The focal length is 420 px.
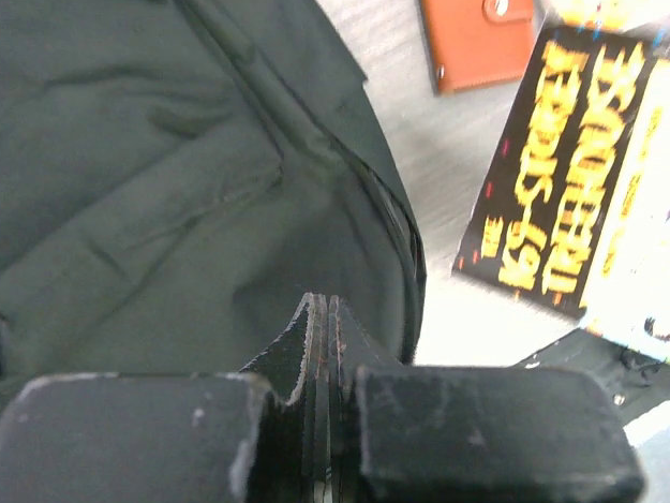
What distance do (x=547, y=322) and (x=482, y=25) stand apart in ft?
0.814

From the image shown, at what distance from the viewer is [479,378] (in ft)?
0.114

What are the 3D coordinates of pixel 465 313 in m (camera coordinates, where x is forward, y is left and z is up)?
(0.354, -0.110, -0.052)

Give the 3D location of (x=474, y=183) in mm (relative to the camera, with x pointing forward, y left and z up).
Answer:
(343, -114, 55)

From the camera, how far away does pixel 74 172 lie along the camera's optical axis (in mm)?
259

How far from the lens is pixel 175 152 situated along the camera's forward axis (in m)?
0.260

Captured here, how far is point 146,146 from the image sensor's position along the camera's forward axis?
26.7cm

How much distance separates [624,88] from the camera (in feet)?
0.577

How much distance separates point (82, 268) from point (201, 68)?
144 mm

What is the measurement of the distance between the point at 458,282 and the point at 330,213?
12.9 cm

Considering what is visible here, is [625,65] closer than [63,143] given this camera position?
Yes

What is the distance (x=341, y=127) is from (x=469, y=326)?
0.198 metres

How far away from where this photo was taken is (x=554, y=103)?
189mm

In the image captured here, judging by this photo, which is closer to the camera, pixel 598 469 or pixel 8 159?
pixel 598 469

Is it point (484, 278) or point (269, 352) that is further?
point (484, 278)

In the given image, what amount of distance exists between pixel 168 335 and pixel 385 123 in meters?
0.222

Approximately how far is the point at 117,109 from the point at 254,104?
0.085 m

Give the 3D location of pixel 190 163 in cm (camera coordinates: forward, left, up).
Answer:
(26.2, 9.0, 5.5)

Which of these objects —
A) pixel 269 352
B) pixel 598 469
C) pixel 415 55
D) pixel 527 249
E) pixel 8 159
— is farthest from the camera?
pixel 415 55

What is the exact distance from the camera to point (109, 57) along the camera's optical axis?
253 millimetres

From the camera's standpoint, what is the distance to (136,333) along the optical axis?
10.77 inches

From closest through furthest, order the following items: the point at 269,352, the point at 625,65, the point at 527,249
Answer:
the point at 269,352 → the point at 625,65 → the point at 527,249

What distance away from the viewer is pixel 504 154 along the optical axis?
0.670 ft
